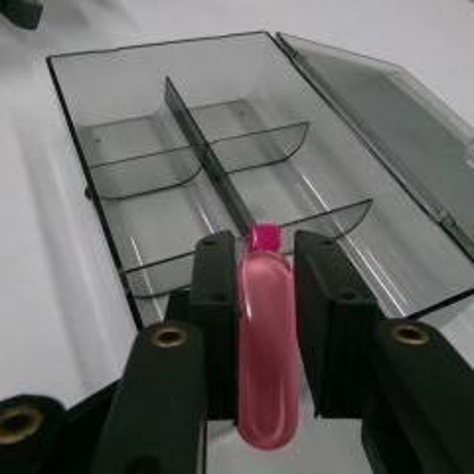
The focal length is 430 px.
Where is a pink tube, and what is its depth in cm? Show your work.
Location: (267, 378)
Opposite edges: (267, 226), (267, 449)
Span in pixels = 449 - 226 = 223 px
Actual span ≈ 4.6 cm
Depth = focal length × actual span / span in pixels = 430 × 4.6 / 223 = 8.9 cm
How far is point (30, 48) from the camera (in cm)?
28.8
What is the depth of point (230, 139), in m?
0.213
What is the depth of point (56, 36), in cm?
29.9
